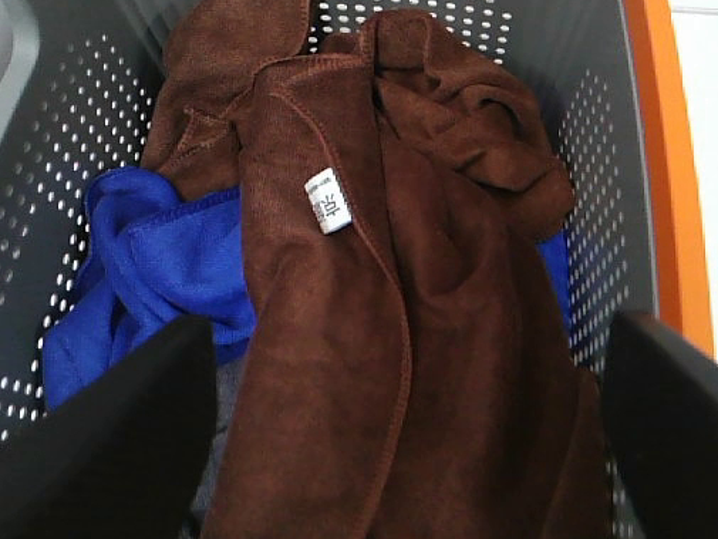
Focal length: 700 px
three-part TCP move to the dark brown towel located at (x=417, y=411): right: 0.3 in, then down: 4.9 in, then forward: 5.6 in
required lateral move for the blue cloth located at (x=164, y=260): left
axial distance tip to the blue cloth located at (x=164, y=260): 7.5 in
